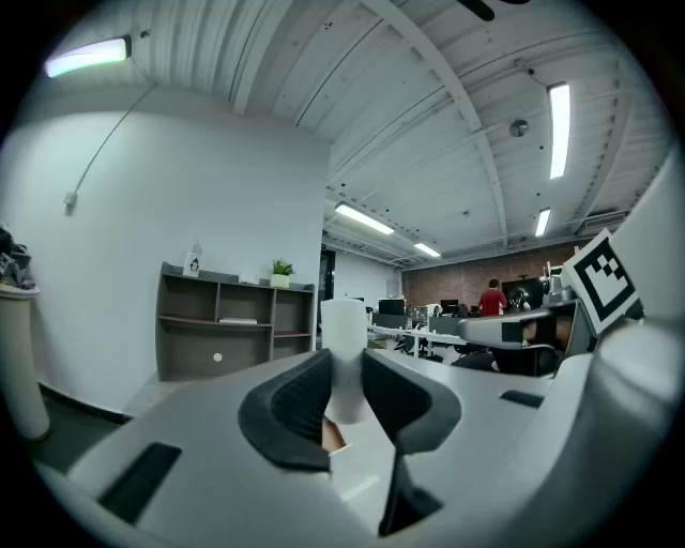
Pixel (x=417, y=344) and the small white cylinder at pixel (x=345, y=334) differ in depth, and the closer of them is the small white cylinder at pixel (x=345, y=334).
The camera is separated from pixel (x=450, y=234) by 3.38 metres.
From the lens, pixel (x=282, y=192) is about 1.07 metres away.
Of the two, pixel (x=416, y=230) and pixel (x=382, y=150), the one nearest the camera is pixel (x=382, y=150).
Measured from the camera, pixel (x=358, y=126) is 1.29 metres away.
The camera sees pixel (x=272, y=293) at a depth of 0.89 metres.
